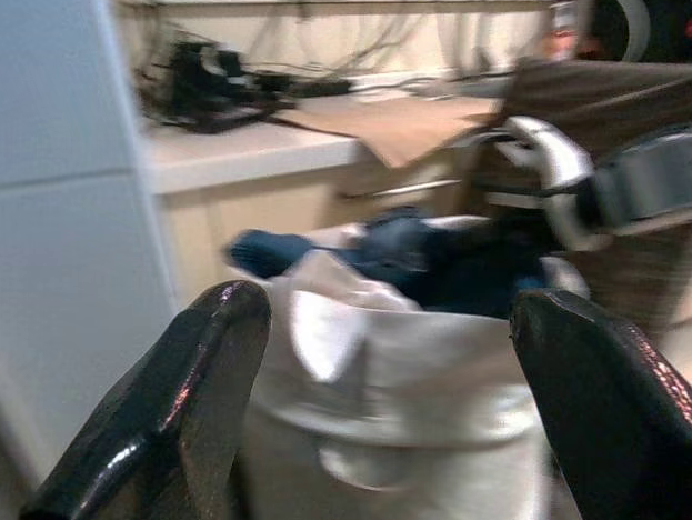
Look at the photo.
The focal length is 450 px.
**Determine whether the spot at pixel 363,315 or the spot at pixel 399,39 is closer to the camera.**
The spot at pixel 363,315.

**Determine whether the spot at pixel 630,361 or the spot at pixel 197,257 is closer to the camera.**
The spot at pixel 630,361.

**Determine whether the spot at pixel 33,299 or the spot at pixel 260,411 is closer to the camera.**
The spot at pixel 33,299.

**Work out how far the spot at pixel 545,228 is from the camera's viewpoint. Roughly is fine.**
~346 mm.

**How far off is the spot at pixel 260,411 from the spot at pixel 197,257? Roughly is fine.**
~308 mm.

